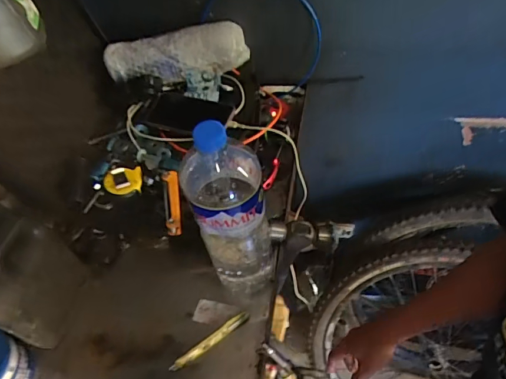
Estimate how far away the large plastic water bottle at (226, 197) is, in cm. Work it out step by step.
Edges: (199, 122), (266, 286)
Physical size ≈ 22.2 cm
Size in pixels = sqrt((266 - 199)^2 + (286 - 122)^2) = 177 px
Focal length ≈ 410 px
Distance = focal length * physical size / size in pixels = 410 * 22.2 / 177 = 51.4 cm
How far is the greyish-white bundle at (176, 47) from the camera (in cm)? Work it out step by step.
Edges: (106, 67), (246, 43)
Physical size ≈ 25.7 cm
Size in pixels = sqrt((246 - 106)^2 + (67 - 43)^2) = 142 px
Distance = focal length * physical size / size in pixels = 410 * 25.7 / 142 = 74.2 cm
